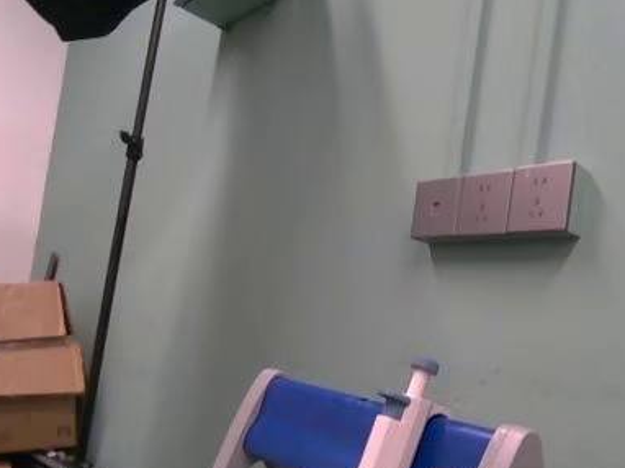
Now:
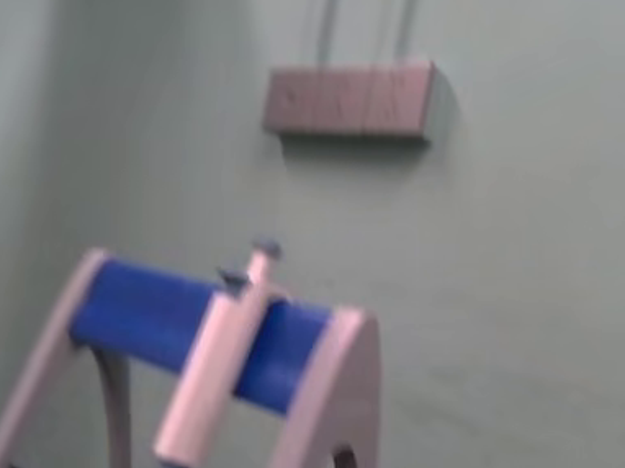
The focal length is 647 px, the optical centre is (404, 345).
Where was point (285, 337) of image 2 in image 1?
[446, 454]
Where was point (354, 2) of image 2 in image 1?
[492, 112]
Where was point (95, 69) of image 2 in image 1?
[263, 197]
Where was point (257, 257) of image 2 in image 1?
[416, 376]
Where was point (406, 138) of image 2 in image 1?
[552, 235]
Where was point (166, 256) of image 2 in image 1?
[326, 361]
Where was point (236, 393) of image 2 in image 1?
out of view
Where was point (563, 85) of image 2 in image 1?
out of view
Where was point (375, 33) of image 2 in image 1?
[515, 138]
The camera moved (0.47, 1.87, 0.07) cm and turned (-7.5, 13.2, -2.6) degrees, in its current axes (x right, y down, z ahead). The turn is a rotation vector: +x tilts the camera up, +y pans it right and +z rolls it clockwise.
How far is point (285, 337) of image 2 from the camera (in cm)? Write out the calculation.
In image 1: (446, 454)
Lens distortion: small
Without the rotation = (446, 454) rotated by (7.5, -13.2, 2.6) degrees = (293, 367)
Shift in y = 367 − 337 = 30 px
Pixels from centre = 367 − 345 = 22 px
Depth = (focal length × move down − pixels from centre × move ahead) / shift = (647 × 1.87 − 22 × 0.07) / 30 = (1209.89 − 1.54) / 30 = 1208.35 / 30 = 40.3 cm
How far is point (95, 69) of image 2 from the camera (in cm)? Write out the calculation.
In image 1: (263, 197)
Lens distortion: small
Without the rotation = (263, 197) rotated by (7.5, -13.2, 2.6) degrees = (95, 77)
Shift in y = 77 − 69 = 8 px, too small to triangulate
Depth ≈ 116.9 cm
